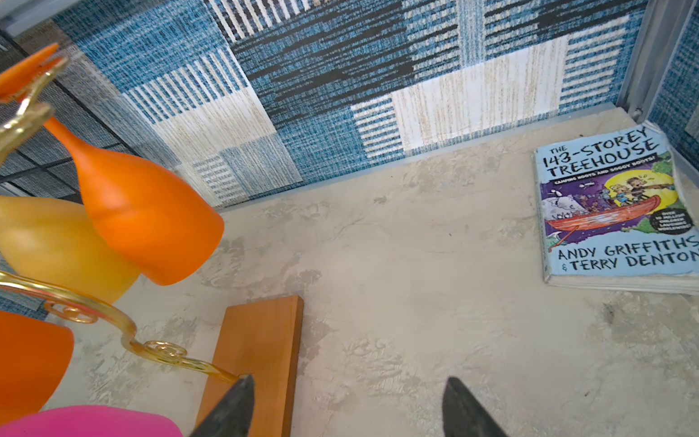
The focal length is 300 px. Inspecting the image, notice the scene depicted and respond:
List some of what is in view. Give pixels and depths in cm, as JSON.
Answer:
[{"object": "book", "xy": [622, 212], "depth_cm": 33.4}]

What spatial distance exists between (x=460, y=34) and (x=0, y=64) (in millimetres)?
632

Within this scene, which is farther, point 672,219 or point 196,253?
point 672,219

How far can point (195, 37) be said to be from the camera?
0.450m

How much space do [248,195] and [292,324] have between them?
1.138 feet

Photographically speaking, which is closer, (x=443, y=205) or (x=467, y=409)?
(x=467, y=409)

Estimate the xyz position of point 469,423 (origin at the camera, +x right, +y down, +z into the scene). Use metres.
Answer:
(0.030, 0.048, 0.075)

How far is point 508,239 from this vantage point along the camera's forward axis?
38.9 centimetres

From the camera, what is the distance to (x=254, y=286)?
1.604 feet

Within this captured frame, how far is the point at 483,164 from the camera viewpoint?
18.73 inches

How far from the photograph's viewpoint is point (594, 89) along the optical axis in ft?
1.553

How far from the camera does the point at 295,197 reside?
23.29 inches

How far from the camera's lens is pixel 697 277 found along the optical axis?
0.275m

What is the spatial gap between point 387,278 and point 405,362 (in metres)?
0.106

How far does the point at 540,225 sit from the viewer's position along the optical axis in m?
0.387

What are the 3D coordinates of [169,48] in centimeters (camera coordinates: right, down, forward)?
(-27.0, -23.7, 46.2)

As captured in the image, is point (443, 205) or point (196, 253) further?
point (443, 205)

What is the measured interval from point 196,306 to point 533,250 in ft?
1.673
